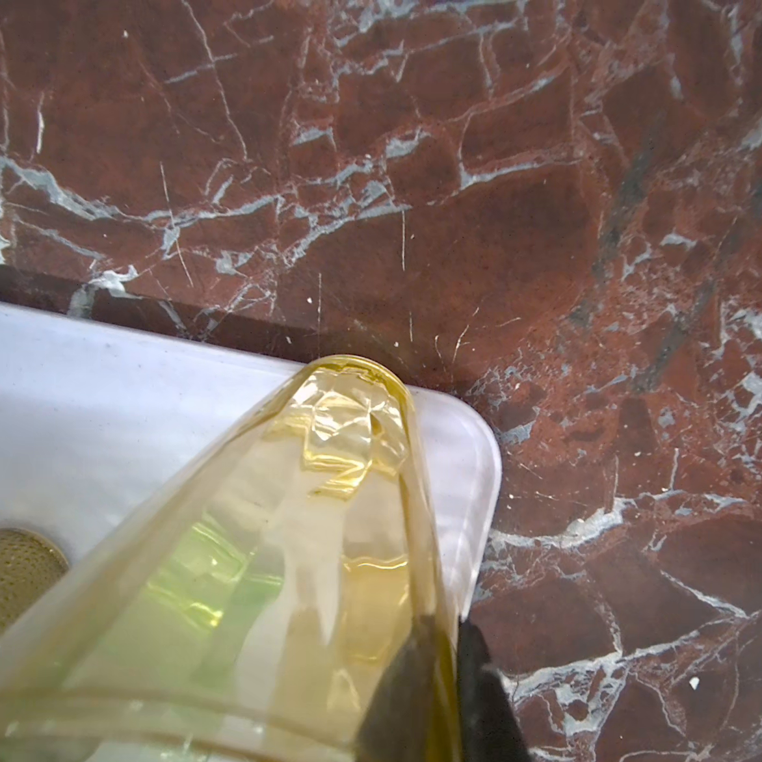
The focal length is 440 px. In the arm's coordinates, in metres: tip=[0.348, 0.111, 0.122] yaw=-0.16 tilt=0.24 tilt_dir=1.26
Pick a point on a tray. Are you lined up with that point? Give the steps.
Tray: pixel (7, 415)
Going straight down, the gripper lands at: (431, 455)
Offset right in the image ≈ -0.186 m
Offset up in the image ≈ 0.018 m
Image right, in the arm's axes = (cos(yaw), sin(yaw)) = (cos(-0.16), sin(-0.16)) = (0.987, -0.159)
Image up, in the arm's axes = (-sin(yaw), cos(yaw)) = (0.159, 0.987)
Move = offset right × image right + offset up × image up = -0.186 × (0.987, -0.159) + 0.018 × (0.159, 0.987) = (-0.181, 0.047) m
Goal = tip + move = (0.348, 0.111) + (-0.181, 0.047) = (0.167, 0.158) m
Length of the move = √((-0.181)² + 0.047²) = 0.187 m
Lined up (within 0.02 m)? 0.187 ≥ 0.02, so no
